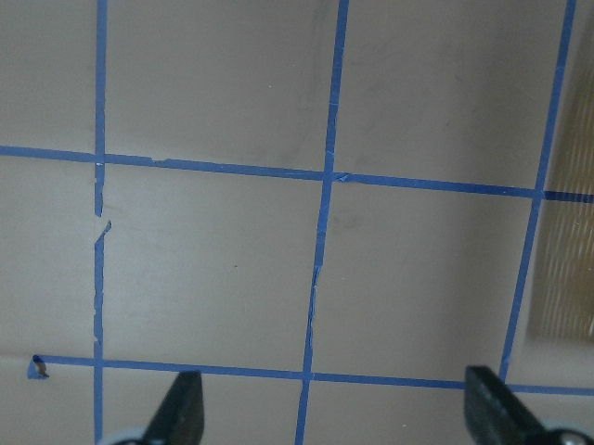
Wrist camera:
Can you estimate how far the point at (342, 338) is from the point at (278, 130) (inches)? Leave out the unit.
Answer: 9.9
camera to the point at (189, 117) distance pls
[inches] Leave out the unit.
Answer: 17.8
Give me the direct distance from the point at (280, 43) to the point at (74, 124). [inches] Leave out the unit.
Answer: 9.1
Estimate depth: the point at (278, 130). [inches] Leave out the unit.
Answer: 18.0
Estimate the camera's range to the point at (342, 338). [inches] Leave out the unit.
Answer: 19.9
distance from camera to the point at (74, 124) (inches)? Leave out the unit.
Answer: 17.6
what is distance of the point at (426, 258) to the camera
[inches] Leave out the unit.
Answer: 19.3
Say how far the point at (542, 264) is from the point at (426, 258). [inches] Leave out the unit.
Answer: 5.4
